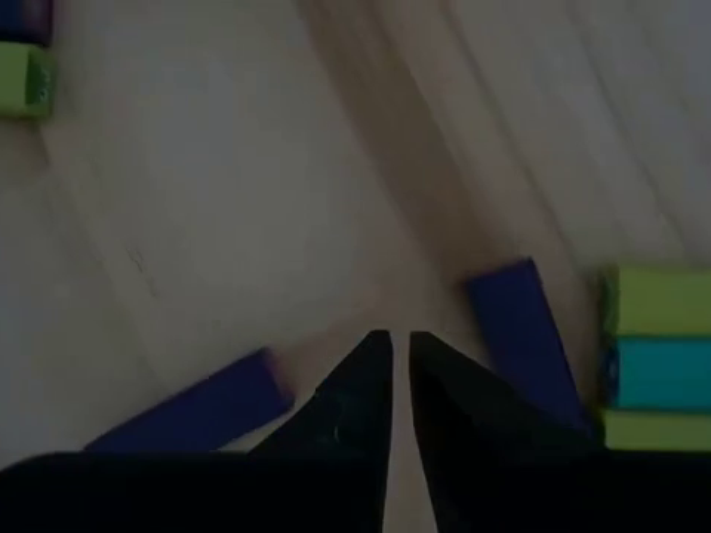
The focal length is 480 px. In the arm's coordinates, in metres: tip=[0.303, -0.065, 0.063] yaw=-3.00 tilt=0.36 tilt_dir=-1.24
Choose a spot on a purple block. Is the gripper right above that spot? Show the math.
Purple block: at (525, 333)
Spot straight below the gripper: (397, 319)
Offset right in the picture ≈ 0.043 m
Offset up in the picture ≈ -0.003 m
Picture right, in the arm's axes = (cos(yaw), sin(yaw)) = (cos(-3.00), sin(-3.00)) = (-0.990, -0.141)
Picture up, in the arm's axes = (-sin(yaw), cos(yaw)) = (0.141, -0.990)
Move = offset right × picture right + offset up × picture up = 0.043 × (-0.990, -0.141) + (-0.003) × (0.141, -0.990) = (-0.043, -0.003) m
New position = tip + move = (0.303, -0.065) + (-0.043, -0.003) = (0.260, -0.068) m
Length of the move = √((-0.043)² + (-0.003)²) = 0.043 m
Lined up (within 0.02 m)? 0.043 ≥ 0.02, so no
